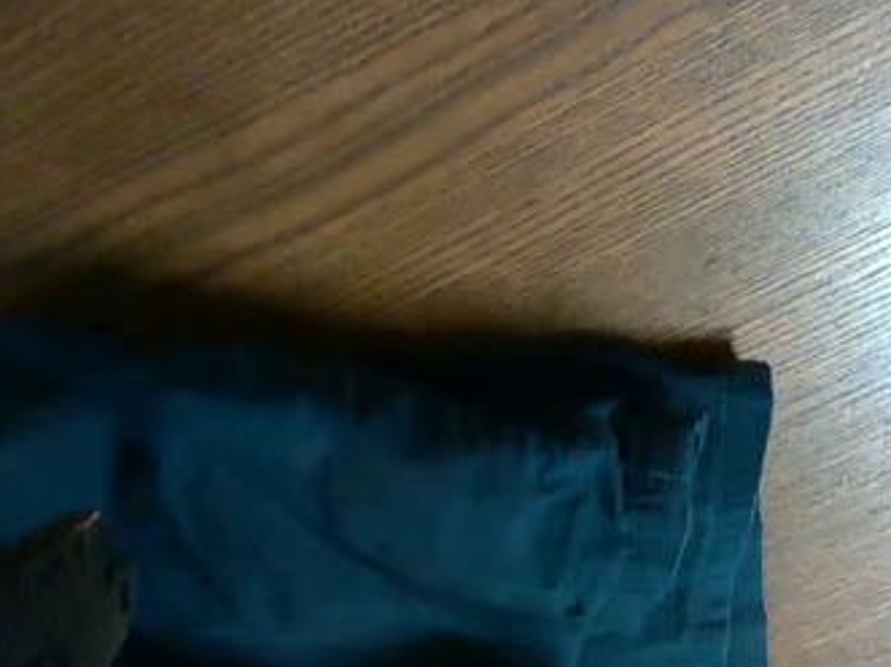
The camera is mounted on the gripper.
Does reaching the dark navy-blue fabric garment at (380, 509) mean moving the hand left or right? Left.
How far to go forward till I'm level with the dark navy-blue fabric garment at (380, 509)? About 0.071 metres.
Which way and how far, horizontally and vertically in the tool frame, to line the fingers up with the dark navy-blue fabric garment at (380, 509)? Left by 0.031 metres / down by 0.057 metres.
